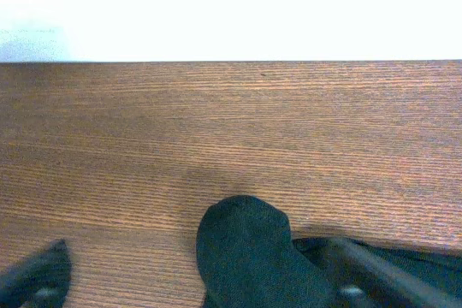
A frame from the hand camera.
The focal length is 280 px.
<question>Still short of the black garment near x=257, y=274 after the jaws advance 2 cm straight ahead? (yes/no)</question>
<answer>Yes.</answer>
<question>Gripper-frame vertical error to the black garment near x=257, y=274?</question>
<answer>Down: 6.0 cm.</answer>
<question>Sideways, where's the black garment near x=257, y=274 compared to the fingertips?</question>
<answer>Right: 3.4 cm.</answer>
